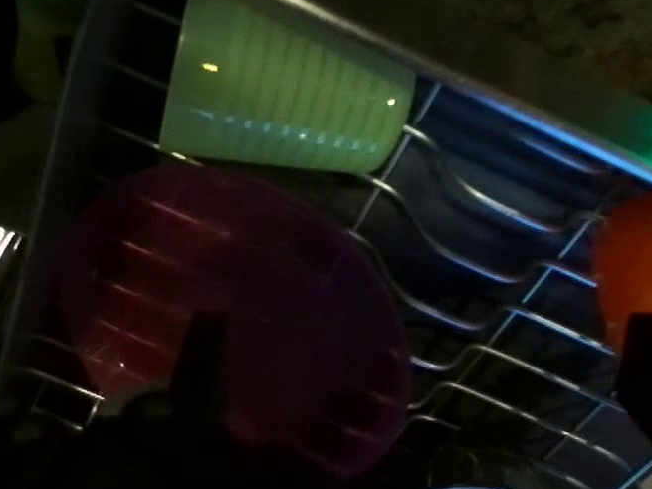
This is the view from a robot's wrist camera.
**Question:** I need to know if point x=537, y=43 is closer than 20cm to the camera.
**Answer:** Nope.

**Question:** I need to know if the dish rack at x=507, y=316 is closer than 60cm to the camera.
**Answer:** Yep.

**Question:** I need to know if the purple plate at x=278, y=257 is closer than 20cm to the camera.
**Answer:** Nope.

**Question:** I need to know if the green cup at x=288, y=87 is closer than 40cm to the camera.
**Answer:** Yep.

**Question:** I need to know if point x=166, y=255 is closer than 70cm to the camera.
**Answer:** Yep.

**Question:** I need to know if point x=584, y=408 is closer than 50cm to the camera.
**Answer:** Yep.

